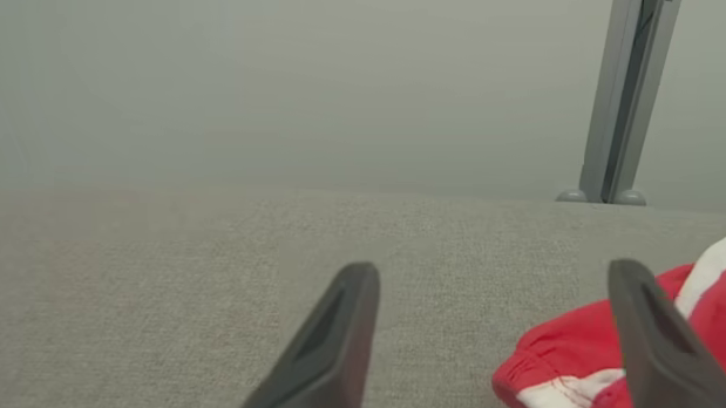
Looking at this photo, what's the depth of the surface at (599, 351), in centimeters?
18.3 cm
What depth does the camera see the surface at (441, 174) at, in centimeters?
70.6 cm
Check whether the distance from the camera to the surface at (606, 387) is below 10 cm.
No
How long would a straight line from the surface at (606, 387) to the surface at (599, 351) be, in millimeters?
27 mm
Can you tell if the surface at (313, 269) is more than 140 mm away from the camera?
Yes
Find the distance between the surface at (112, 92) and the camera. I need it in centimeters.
74.1 cm
